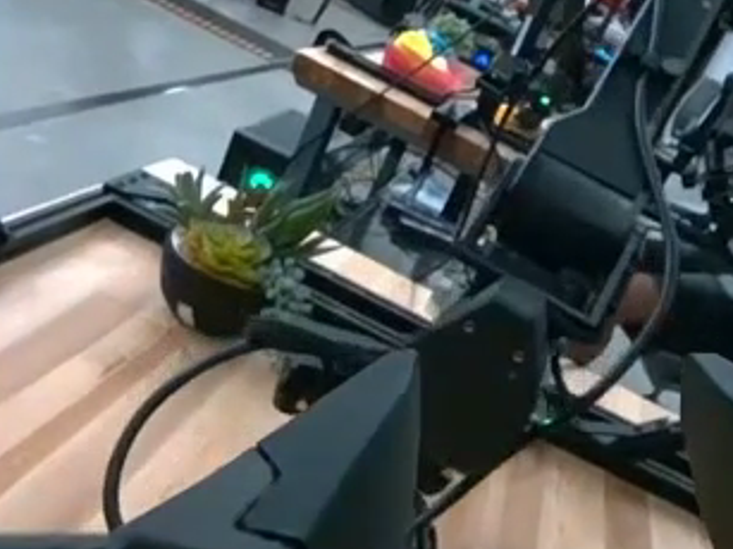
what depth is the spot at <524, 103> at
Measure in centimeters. 180.1 cm
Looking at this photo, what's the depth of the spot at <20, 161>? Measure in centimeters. 265.6 cm
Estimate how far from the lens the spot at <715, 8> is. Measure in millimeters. 402 mm
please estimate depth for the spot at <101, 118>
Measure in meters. 3.209 m
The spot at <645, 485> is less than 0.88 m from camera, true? yes
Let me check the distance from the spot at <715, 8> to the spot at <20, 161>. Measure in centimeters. 259.9 cm
